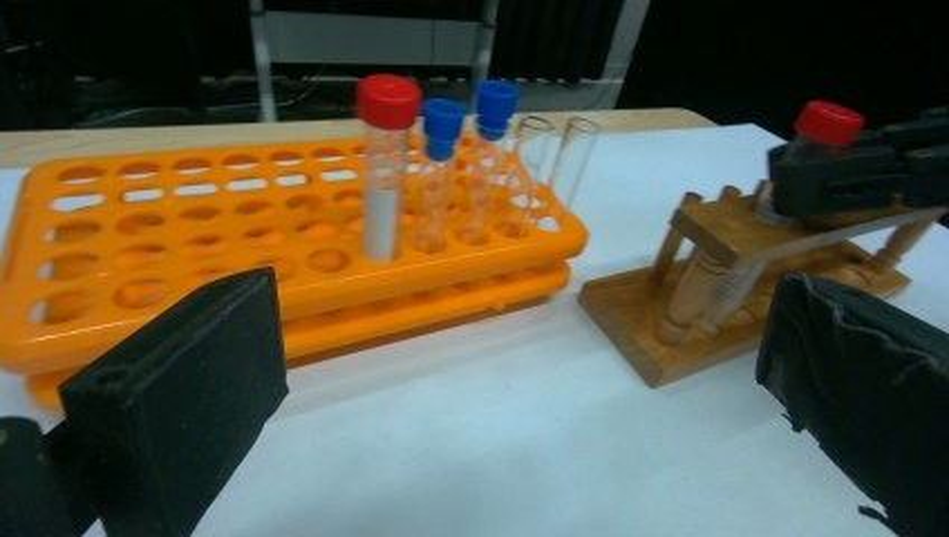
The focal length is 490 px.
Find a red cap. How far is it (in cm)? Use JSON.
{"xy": [386, 92], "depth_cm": 16.2}
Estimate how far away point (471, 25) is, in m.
1.702
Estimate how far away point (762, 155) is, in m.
0.510
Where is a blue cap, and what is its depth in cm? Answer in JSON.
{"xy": [444, 112], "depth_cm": 18.7}
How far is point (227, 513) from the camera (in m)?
0.167
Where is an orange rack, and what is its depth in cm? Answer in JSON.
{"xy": [137, 227], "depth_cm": 21.0}
